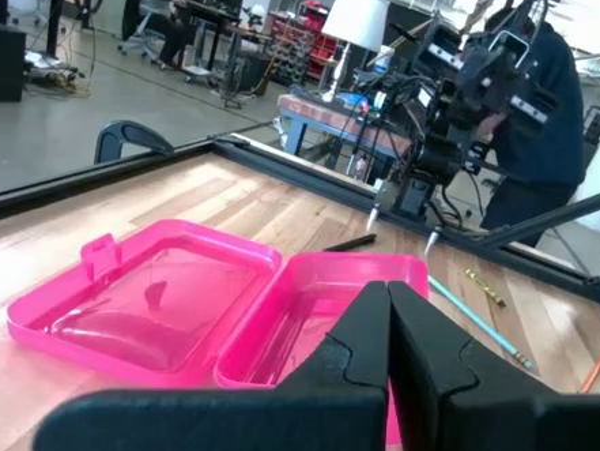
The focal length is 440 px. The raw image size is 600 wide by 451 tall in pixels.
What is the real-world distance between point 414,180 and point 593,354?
362 millimetres

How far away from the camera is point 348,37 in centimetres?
180.3

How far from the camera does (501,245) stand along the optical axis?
714 millimetres

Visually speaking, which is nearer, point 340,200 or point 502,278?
point 502,278

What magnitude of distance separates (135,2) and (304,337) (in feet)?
16.033

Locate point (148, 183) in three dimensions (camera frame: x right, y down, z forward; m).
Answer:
(-0.195, -0.055, 0.604)

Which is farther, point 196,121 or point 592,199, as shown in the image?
point 196,121

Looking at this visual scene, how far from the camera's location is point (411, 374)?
76mm

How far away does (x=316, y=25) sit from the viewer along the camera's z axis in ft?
13.810

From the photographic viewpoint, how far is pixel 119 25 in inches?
177.35

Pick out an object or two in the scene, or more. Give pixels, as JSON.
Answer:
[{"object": "box", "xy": [227, 314]}]

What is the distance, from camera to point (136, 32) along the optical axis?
14.975 feet

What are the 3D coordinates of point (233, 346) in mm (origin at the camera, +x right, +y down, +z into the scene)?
(-47, 87, 322)

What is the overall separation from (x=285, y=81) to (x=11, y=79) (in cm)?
225.3

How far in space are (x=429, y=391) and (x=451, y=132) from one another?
0.643 meters

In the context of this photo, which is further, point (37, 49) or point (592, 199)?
point (37, 49)

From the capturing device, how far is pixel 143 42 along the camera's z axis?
4601mm

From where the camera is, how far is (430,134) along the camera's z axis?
66.9 cm
